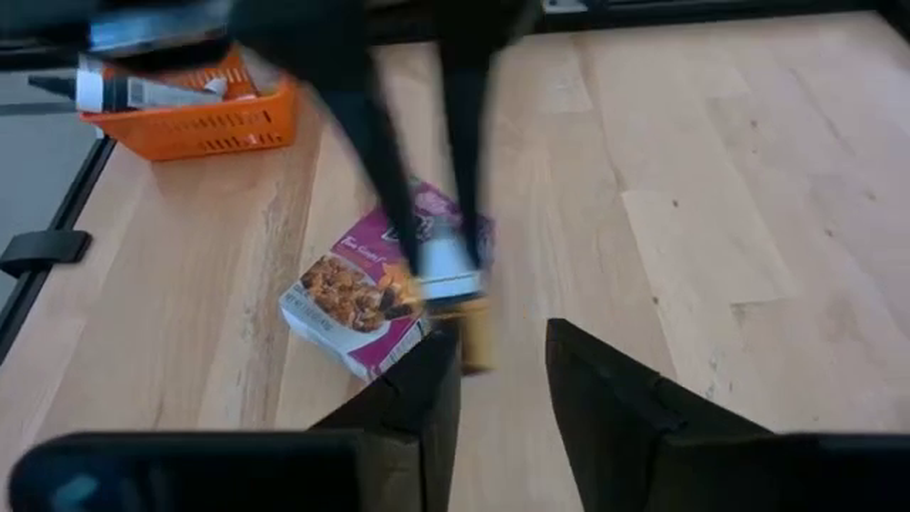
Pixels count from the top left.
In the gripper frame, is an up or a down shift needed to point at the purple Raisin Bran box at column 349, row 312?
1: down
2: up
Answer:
1
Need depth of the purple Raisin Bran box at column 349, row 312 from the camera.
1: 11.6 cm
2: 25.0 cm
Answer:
2
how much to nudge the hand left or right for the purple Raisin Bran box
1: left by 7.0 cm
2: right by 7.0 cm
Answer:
1
